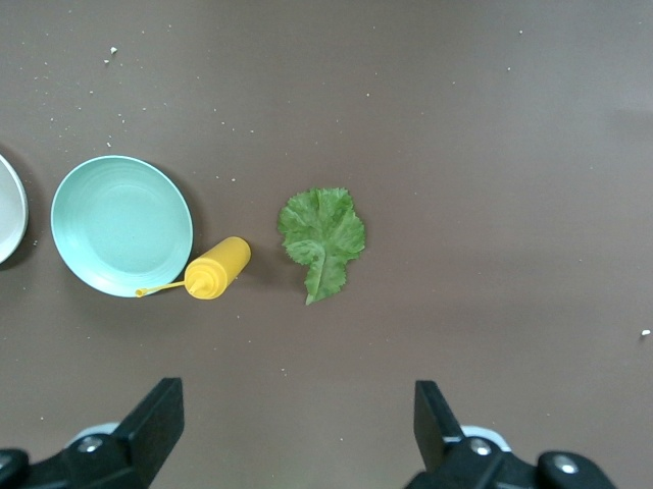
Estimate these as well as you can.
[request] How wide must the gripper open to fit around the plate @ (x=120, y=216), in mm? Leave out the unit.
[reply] 194
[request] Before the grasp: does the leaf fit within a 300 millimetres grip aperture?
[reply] Yes
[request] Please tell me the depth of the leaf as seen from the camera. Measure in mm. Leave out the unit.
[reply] 547
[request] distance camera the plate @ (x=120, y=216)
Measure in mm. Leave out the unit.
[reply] 556
